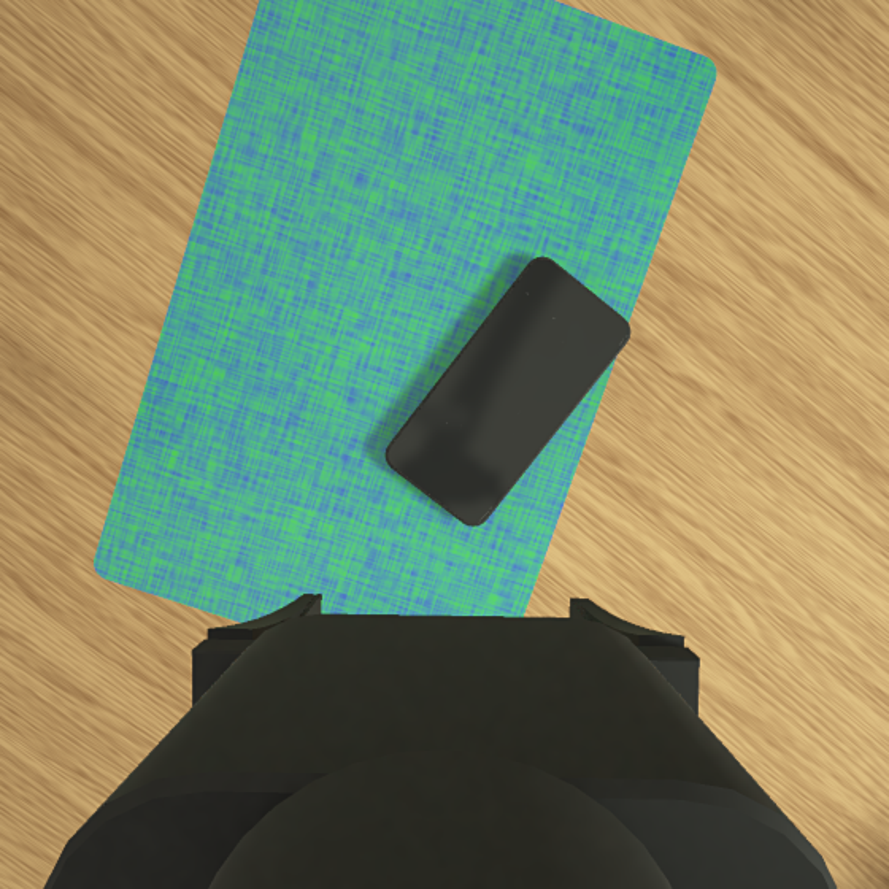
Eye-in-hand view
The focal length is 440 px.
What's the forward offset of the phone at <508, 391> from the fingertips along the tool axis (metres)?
0.103 m.
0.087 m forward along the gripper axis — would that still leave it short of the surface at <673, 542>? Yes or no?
Yes.
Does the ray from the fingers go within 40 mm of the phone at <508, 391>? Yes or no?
No.
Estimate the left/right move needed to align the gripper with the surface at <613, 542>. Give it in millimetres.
Right 101 mm.
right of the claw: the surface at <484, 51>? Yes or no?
Yes.
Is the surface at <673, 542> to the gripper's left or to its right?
Right.
